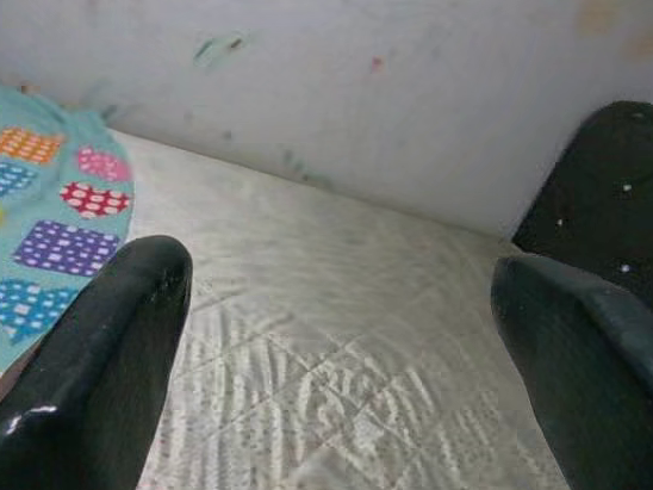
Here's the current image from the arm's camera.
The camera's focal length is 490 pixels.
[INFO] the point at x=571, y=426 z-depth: 7.8 centimeters.
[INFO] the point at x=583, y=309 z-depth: 7.6 centimeters.
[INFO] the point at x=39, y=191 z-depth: 85.2 centimeters.
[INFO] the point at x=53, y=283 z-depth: 67.5 centimeters.
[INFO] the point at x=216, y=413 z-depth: 59.3 centimeters.
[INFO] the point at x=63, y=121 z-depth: 111.2 centimeters.
